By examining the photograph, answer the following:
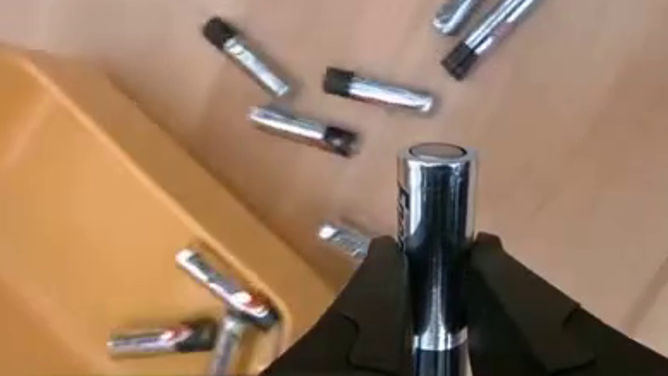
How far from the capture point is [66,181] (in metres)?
0.261

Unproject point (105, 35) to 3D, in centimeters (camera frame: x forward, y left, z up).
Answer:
(24.1, 9.5, 6.4)

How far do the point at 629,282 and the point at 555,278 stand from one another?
1.00 inches

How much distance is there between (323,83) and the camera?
8.12 inches

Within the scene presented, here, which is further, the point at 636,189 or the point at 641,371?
the point at 636,189

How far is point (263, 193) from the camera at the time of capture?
0.230 m

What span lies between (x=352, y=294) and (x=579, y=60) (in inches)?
5.64

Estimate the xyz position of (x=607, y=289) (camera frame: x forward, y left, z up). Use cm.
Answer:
(19.3, -9.9, -3.7)

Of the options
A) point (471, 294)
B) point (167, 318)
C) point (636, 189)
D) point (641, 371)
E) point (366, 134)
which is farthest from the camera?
point (167, 318)

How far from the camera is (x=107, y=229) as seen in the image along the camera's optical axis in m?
0.258

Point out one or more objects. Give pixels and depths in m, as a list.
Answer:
- silvery battery [435,193]: 0.090 m
- tray [21,217]: 0.272 m

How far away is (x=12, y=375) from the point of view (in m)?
0.266

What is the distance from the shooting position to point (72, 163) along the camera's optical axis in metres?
0.258

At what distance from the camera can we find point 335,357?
2.46 inches

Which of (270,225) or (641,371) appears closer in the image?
(641,371)

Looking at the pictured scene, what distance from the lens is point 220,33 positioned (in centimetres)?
21.7

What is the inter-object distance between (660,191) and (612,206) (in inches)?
0.65

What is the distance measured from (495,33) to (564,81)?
2.9 centimetres
